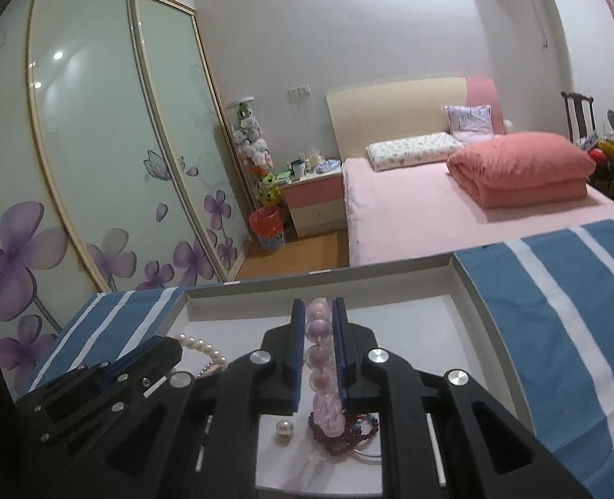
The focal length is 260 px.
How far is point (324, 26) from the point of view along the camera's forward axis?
1519 mm

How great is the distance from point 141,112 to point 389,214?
1433mm

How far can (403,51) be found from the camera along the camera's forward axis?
60.57 inches

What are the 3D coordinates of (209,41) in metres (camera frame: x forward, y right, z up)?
(1.632, -0.882, 1.803)

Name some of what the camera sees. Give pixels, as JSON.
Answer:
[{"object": "dark red bead bracelet", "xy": [344, 433]}, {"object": "pink bead bracelet", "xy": [319, 356]}, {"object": "floral sliding wardrobe", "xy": [85, 169]}]

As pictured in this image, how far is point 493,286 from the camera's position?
0.221m

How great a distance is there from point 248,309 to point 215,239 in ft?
5.021

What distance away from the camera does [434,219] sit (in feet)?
3.159

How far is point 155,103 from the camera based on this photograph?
1.149 meters

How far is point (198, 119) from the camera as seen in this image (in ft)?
5.376

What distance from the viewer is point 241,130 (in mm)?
1852

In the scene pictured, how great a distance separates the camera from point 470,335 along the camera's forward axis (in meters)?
0.184

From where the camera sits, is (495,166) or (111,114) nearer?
(495,166)

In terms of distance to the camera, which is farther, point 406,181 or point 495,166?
point 406,181

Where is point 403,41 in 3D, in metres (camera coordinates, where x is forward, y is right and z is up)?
(1.489, 0.754, 1.669)

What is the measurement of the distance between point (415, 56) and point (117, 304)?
7.733 feet

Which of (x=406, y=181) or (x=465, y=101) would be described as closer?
(x=406, y=181)

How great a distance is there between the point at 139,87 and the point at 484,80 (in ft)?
8.379
